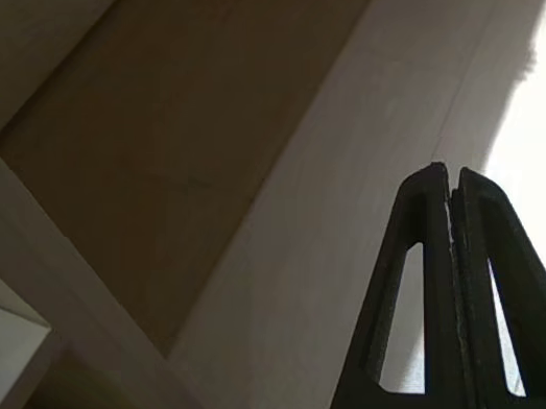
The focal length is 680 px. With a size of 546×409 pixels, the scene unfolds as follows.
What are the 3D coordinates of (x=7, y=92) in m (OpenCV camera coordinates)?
(-0.342, -0.148, 0.970)

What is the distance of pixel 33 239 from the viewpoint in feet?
1.056

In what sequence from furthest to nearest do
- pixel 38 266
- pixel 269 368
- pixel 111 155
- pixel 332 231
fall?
pixel 111 155 → pixel 332 231 → pixel 269 368 → pixel 38 266

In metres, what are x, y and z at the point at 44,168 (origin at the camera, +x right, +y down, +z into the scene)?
(-0.290, -0.046, 0.944)

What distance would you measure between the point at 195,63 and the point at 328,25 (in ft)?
0.655

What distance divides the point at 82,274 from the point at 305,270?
46.7cm

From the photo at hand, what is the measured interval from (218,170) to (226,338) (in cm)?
23.0

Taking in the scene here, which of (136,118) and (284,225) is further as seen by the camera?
(136,118)

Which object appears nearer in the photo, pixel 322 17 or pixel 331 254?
pixel 331 254

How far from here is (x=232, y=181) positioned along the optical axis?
35.06 inches

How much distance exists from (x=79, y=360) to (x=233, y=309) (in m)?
0.412

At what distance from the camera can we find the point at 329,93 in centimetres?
94.4

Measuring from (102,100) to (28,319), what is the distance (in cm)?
67.6

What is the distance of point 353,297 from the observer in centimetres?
78.6

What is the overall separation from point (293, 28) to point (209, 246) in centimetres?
37.1

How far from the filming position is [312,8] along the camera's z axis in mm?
1035

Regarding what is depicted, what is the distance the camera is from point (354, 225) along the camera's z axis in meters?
0.829

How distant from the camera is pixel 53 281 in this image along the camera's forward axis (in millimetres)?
342

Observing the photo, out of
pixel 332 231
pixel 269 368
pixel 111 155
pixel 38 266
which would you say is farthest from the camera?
pixel 111 155

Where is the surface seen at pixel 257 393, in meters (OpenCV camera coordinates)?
(-0.015, 0.202, 0.737)

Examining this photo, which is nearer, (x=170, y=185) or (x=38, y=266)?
(x=38, y=266)

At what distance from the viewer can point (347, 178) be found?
86.6 centimetres

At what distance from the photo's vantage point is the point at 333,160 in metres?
0.885
